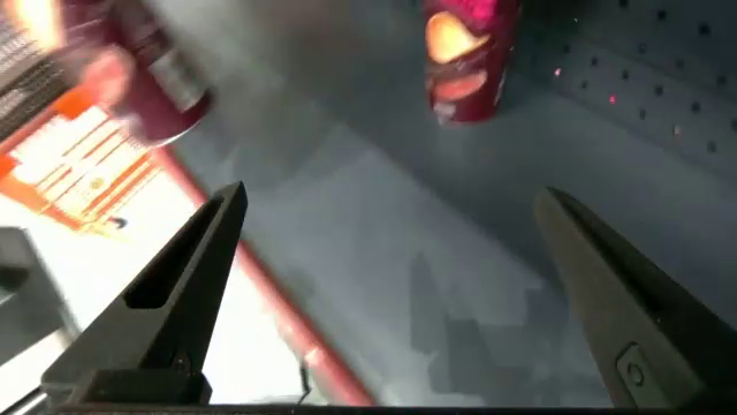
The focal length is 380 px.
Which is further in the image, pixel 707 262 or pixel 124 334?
pixel 707 262

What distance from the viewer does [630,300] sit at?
7.9 centimetres

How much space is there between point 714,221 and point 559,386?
0.164 metres

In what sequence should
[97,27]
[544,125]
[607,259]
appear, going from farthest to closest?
[544,125] > [97,27] > [607,259]

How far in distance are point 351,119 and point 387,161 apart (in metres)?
0.060

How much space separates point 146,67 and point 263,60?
19.1 centimetres

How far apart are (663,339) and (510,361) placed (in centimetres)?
20.2

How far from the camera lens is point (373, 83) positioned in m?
0.383

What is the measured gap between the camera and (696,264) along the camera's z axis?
260 millimetres

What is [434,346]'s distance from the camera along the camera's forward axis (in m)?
0.265

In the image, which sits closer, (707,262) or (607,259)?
(607,259)

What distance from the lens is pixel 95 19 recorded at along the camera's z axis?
21.3cm

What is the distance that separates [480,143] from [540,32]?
0.112 metres

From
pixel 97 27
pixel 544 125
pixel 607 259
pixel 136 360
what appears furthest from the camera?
pixel 544 125

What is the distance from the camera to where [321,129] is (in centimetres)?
36.4

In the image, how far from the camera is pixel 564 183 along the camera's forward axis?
0.993ft

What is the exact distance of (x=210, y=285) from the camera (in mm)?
95

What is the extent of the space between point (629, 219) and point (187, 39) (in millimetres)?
494

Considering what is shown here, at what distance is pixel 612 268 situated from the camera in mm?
87

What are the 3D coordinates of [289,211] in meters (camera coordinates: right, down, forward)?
(-0.067, 0.002, 0.327)

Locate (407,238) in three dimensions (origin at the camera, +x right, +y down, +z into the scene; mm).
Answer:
(32, 23, 306)

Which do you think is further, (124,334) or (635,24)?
(635,24)

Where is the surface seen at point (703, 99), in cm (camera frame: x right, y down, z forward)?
(23.6, -7.7, 26.8)
